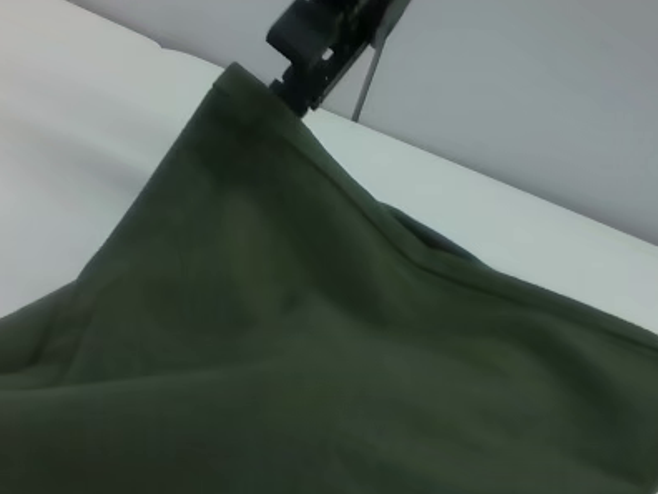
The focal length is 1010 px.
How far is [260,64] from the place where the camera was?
2.912 feet

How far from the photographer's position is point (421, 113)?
85.5 cm

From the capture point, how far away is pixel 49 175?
0.526 m

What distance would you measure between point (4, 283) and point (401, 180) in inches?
15.86

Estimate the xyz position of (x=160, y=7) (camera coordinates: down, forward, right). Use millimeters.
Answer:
(-212, 908, -150)

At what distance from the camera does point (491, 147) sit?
2.773 ft

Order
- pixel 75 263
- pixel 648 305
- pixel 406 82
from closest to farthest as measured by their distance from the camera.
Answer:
pixel 75 263, pixel 648 305, pixel 406 82

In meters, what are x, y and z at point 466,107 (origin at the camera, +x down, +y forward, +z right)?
(-0.113, 0.842, 0.111)

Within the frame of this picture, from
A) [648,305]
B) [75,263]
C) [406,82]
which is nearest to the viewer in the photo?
[75,263]

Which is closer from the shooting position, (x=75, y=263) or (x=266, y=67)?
(x=75, y=263)

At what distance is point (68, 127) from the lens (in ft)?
2.001

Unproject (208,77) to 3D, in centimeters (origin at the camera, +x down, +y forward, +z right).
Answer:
(-14.1, 84.6, -10.0)

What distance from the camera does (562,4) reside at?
0.797m

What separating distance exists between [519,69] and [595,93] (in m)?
0.061

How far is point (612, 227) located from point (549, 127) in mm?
95

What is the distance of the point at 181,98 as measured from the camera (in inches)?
29.86

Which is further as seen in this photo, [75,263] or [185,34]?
[185,34]

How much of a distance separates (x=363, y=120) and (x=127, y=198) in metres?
0.372

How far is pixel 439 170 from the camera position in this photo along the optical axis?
81.7cm

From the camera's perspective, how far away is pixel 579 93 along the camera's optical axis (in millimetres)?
813

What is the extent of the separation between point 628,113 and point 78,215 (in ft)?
1.576

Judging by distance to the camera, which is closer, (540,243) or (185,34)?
(540,243)

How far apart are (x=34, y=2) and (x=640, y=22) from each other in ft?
1.638
